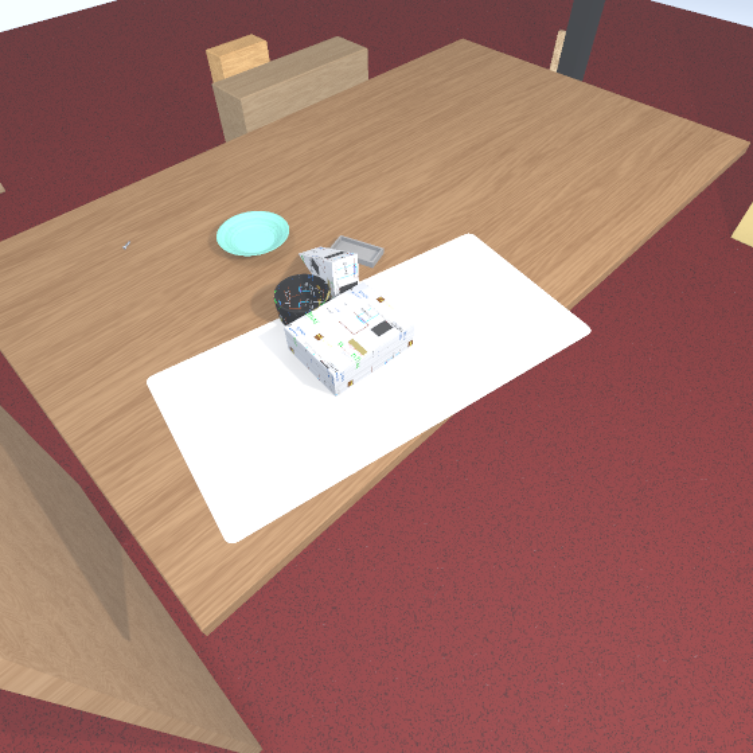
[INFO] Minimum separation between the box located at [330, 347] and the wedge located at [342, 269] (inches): 0.4 in
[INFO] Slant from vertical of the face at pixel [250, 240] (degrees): 90°
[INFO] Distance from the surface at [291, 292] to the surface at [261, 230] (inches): 8.3 in
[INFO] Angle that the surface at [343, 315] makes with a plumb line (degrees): 90°
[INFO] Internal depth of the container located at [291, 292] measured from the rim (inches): 1.7 in
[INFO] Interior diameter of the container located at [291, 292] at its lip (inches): 3.4 in
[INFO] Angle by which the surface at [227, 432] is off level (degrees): 0°
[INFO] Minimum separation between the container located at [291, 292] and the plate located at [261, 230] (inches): 4.4 in
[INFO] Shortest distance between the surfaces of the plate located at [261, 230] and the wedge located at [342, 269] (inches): 1.3 in
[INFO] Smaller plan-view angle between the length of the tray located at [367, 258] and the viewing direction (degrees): 64°
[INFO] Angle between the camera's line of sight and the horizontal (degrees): 52°
